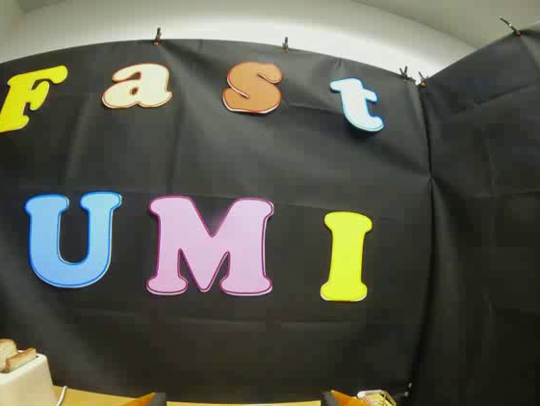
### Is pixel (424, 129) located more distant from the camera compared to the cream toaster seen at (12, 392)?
Yes.

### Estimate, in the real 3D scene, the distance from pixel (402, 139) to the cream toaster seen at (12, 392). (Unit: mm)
1391 millimetres or so.

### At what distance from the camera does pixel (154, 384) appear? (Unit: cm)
About 69.9 centimetres from the camera.

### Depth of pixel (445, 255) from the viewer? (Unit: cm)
92.1 centimetres from the camera.

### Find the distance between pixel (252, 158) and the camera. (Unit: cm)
93.6 centimetres or so.

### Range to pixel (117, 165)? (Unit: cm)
I'd say 86.0 centimetres.

